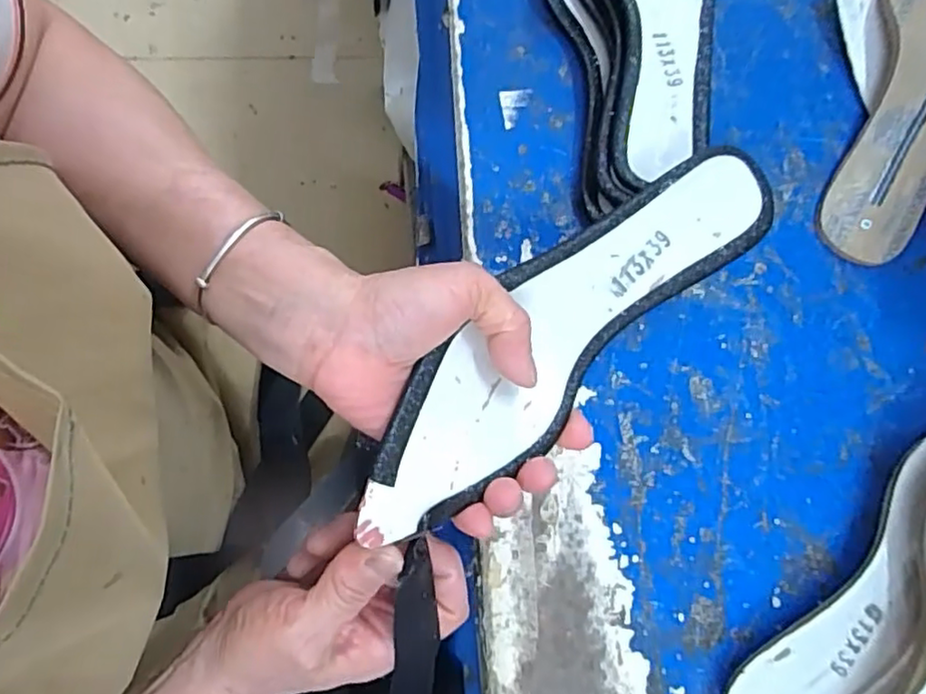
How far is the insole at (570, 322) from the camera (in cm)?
29.5
